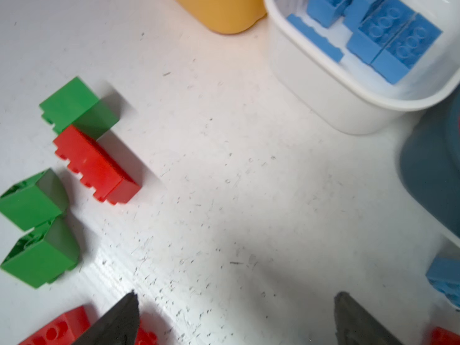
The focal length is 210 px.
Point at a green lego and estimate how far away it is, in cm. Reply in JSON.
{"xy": [74, 106], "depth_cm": 17.1}
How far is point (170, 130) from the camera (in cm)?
20.3
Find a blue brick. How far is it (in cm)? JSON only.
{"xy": [411, 43], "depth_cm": 21.0}
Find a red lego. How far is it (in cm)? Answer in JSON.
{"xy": [105, 176], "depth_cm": 15.8}
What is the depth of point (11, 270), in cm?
14.4
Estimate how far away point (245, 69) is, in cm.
22.2
